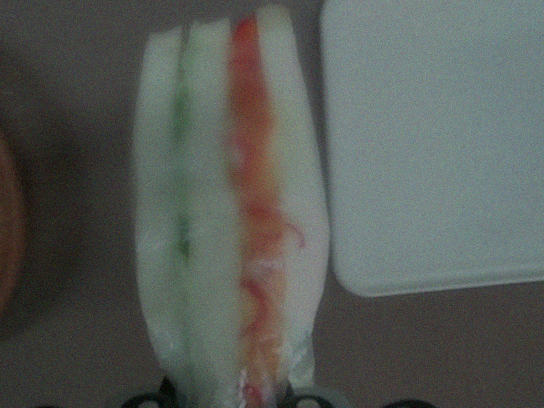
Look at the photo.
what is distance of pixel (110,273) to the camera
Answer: Looks like 492 millimeters.
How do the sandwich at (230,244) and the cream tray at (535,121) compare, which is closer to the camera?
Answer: Pretty sure it's the sandwich.
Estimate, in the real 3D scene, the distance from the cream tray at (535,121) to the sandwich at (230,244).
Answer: 411 millimeters
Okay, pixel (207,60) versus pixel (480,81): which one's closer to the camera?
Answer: That's pixel (207,60).
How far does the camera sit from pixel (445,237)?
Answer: About 493 millimeters from the camera.
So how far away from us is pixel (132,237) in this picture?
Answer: Its depth is about 484 millimeters.
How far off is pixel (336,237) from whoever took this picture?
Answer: That's 485 millimeters.
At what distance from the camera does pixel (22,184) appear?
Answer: The depth is 467 millimeters.
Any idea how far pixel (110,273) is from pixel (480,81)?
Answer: About 349 millimeters apart.
